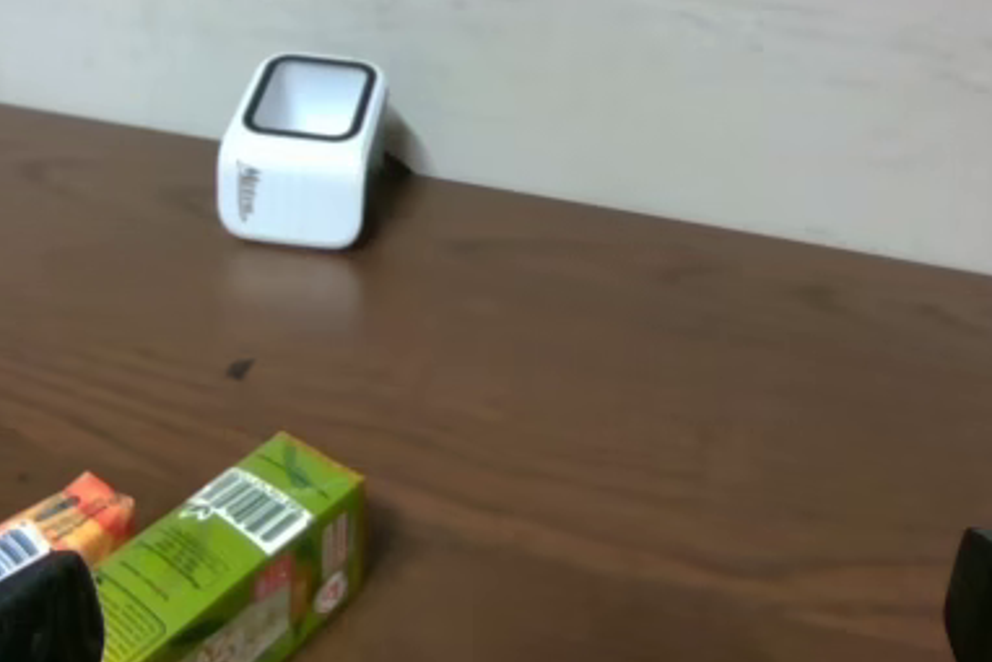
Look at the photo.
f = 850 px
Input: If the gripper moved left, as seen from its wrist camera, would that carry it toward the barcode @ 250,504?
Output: yes
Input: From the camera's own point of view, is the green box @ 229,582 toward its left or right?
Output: left
